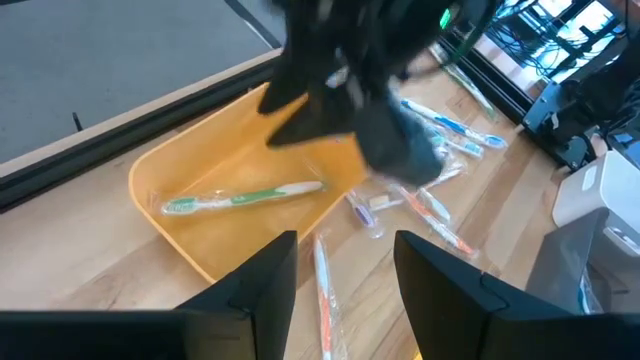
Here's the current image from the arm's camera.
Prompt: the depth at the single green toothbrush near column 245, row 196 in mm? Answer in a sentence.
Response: The depth of the single green toothbrush near column 245, row 196 is 347 mm.

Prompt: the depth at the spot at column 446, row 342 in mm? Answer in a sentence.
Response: The depth of the spot at column 446, row 342 is 72 mm.

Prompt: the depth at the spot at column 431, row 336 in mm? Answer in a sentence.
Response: The depth of the spot at column 431, row 336 is 79 mm.

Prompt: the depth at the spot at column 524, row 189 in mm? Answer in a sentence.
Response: The depth of the spot at column 524, row 189 is 522 mm.

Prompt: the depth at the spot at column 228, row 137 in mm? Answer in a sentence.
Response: The depth of the spot at column 228, row 137 is 343 mm.

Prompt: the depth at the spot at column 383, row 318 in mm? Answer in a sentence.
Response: The depth of the spot at column 383, row 318 is 345 mm.

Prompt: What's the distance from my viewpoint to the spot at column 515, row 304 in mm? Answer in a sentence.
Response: The spot at column 515, row 304 lies at roughly 60 mm from the camera.

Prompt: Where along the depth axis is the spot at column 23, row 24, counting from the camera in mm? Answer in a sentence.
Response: The spot at column 23, row 24 has a depth from the camera of 1352 mm.

